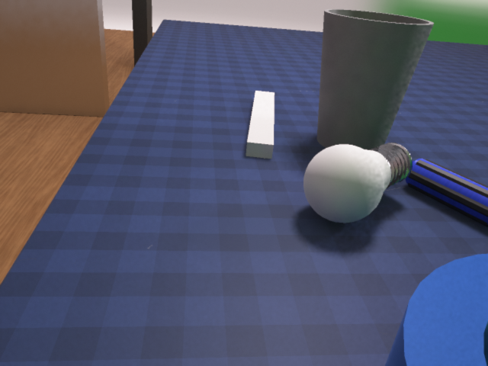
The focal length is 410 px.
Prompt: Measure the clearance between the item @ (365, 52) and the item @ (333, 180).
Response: about 4.3cm

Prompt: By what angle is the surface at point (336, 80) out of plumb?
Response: about 7 degrees

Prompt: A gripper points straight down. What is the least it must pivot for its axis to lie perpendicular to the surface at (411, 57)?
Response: about 83 degrees

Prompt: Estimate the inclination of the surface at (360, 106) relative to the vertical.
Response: about 7 degrees

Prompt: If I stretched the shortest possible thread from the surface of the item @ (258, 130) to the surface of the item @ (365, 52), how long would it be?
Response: about 3.6cm

